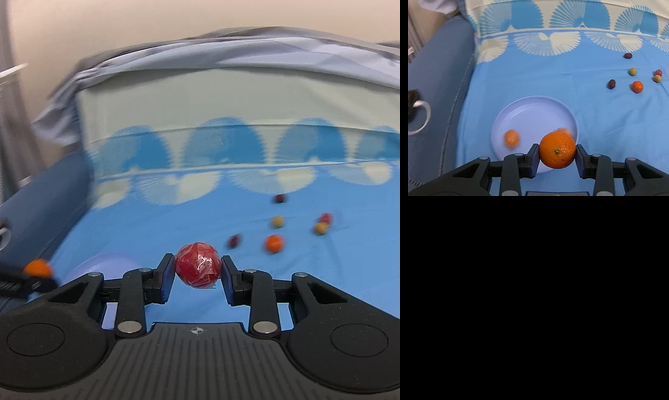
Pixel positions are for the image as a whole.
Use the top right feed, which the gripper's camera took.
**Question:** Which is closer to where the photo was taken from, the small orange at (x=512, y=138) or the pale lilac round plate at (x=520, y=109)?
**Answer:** small orange

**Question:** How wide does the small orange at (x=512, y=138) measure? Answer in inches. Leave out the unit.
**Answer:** 1.5

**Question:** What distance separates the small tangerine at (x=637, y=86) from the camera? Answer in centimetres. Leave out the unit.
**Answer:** 44.3

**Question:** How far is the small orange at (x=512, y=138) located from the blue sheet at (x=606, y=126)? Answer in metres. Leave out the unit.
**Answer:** 0.226

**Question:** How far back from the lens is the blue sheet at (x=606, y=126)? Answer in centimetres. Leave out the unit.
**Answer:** 38.5

